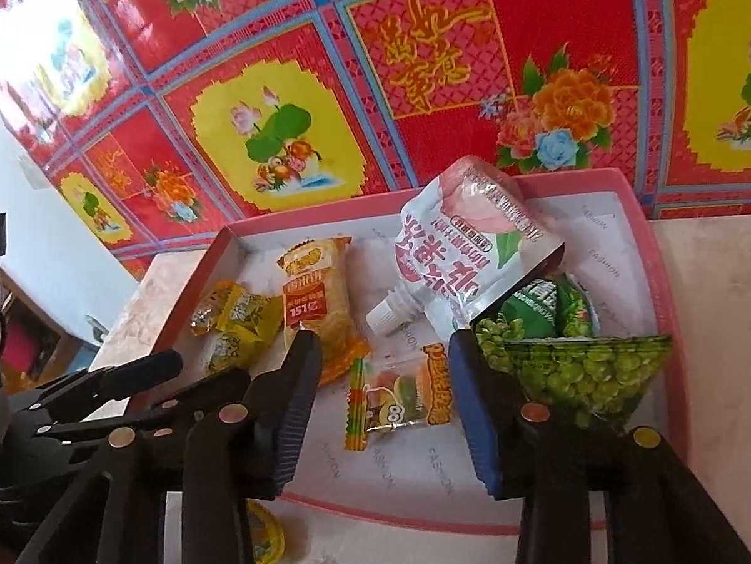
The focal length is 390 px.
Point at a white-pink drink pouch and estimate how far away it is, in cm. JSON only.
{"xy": [471, 240], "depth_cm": 17.7}
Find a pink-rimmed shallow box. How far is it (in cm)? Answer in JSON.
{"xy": [416, 479], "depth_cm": 14.0}
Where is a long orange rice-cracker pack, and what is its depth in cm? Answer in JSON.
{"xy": [315, 293], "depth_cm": 20.6}
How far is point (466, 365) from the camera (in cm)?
9.7
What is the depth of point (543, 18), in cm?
13.6
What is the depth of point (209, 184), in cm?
26.9
